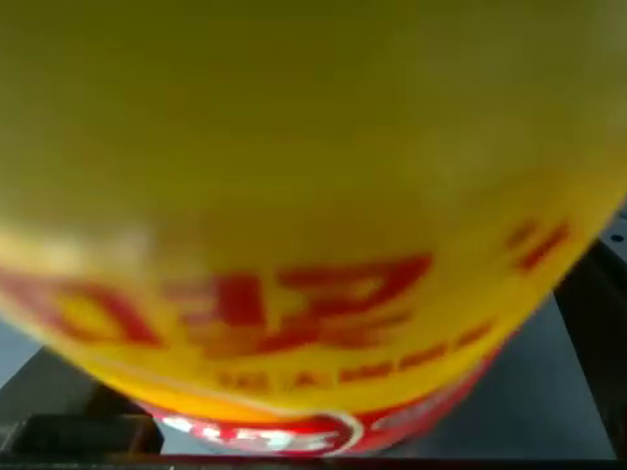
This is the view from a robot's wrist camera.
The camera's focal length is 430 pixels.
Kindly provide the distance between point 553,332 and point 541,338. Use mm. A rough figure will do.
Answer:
about 8 mm
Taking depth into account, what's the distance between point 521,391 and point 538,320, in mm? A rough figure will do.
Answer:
about 41 mm
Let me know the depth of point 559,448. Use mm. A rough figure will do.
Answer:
about 190 mm
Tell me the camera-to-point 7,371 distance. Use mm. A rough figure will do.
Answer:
about 225 mm
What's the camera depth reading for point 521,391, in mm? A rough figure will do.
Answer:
about 206 mm
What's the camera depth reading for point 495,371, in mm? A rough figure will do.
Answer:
about 212 mm
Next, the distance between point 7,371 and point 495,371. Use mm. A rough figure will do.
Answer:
about 241 mm
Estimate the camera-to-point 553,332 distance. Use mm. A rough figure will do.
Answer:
about 223 mm
